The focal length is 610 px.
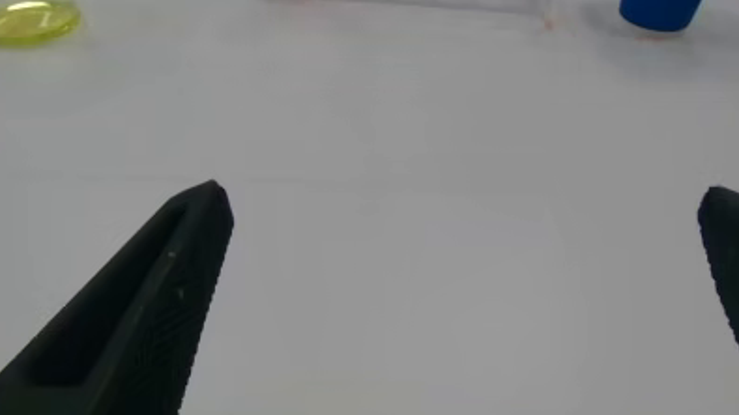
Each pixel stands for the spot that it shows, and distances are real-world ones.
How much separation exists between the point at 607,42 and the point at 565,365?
12.63 inches

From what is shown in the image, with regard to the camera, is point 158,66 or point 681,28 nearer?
point 158,66

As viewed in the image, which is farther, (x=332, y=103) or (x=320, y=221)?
(x=332, y=103)

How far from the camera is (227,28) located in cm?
48.3

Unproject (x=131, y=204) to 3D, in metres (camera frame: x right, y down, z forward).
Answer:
(-0.124, -0.001, 0.331)

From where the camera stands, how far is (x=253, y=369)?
25.5 cm

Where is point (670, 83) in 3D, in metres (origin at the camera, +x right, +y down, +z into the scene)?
(0.223, -0.092, 0.434)

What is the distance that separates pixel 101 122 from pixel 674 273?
13.44 inches

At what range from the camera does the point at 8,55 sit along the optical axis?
0.446m

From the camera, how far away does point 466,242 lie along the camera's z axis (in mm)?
310

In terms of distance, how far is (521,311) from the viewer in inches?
10.93

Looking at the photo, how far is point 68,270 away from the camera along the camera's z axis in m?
0.295

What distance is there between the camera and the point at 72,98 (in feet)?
1.334

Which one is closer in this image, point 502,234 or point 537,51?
point 502,234

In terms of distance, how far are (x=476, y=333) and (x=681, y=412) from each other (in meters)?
0.091

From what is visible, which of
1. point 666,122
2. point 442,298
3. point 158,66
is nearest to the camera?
point 442,298

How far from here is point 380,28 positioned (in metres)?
0.489

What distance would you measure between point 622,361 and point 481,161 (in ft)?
0.487

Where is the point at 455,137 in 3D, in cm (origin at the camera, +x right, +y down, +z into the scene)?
(5.5, -4.4, 37.9)

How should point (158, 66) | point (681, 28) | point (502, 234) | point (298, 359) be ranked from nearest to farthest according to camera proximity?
point (298, 359)
point (502, 234)
point (158, 66)
point (681, 28)

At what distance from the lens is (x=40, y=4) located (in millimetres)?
443

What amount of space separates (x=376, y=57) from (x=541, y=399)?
292 mm

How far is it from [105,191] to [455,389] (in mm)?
216
